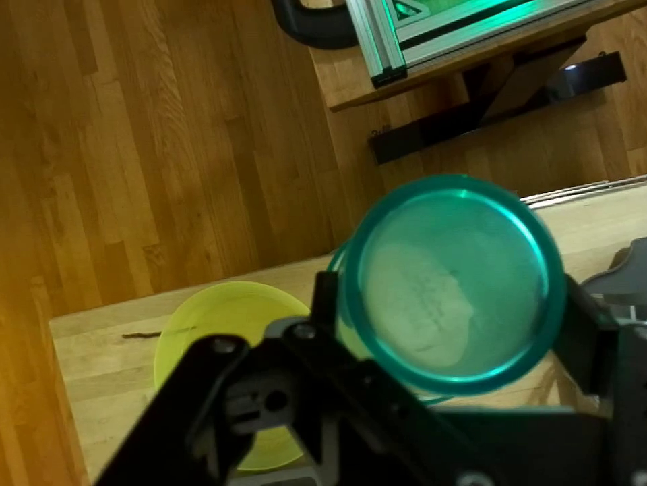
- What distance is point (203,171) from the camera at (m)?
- 1.45 m
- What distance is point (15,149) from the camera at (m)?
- 1.57 m
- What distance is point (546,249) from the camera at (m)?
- 0.15 m
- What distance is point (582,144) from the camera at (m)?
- 1.23 m
